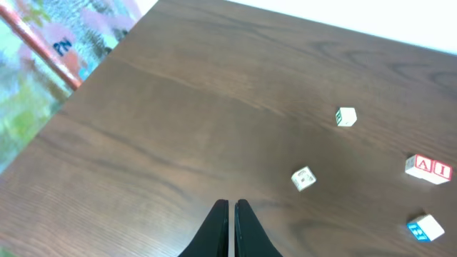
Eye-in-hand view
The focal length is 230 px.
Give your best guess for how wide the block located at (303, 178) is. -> I'd put it at 4.0 centimetres.
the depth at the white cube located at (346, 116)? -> Somewhere near 48.5 centimetres.
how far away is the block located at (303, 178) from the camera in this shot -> The camera is 42.7 centimetres from the block located at (303, 178).
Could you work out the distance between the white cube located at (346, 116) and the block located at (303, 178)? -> roughly 17.1 centimetres
